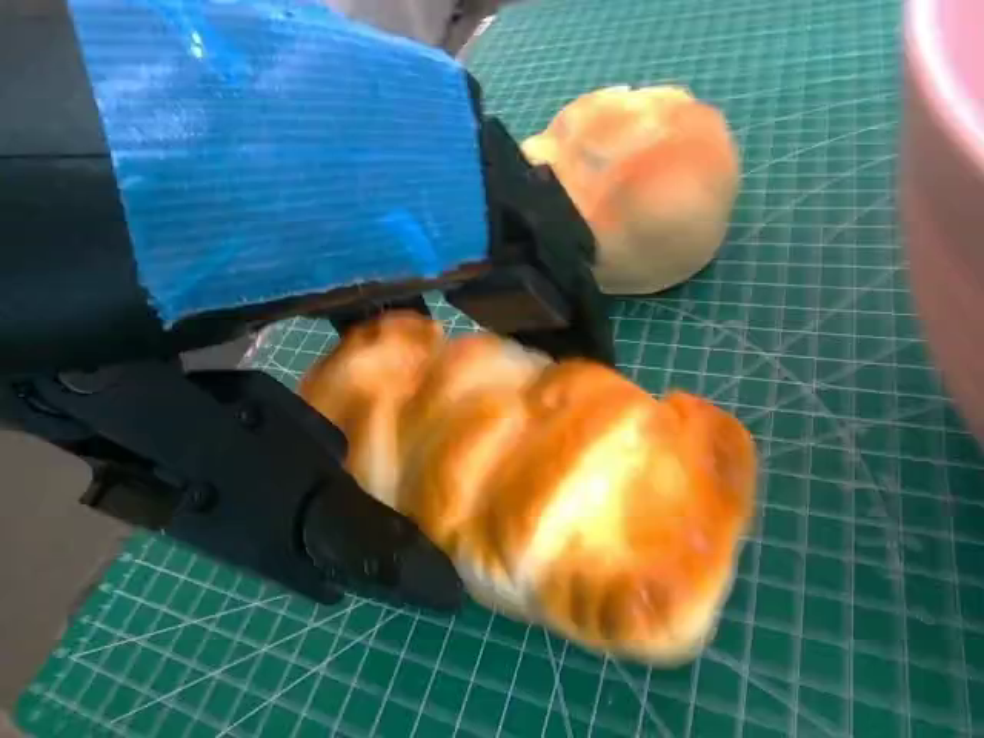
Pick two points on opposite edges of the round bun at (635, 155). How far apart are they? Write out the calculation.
Actual span ≈ 6.7 cm
Opposite edges: (597, 89), (700, 269)
Span in the image = √((700 − 597)² + (269 − 89)²) = 207 px
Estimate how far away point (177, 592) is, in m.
0.177
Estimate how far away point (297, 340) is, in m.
0.235
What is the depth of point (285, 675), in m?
0.153
